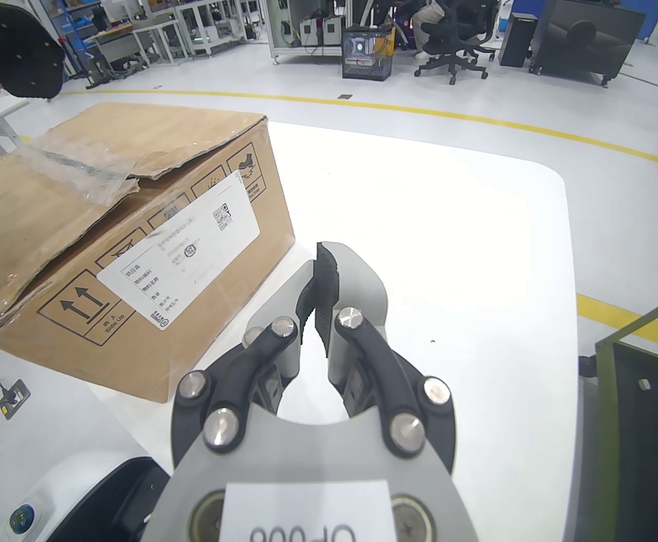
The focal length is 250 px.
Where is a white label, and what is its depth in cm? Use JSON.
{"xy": [179, 257], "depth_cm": 19.3}
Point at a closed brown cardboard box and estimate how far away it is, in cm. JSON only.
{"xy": [119, 226], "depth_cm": 14.9}
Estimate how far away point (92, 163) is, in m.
0.188
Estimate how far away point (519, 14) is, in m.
2.202
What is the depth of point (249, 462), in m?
0.055
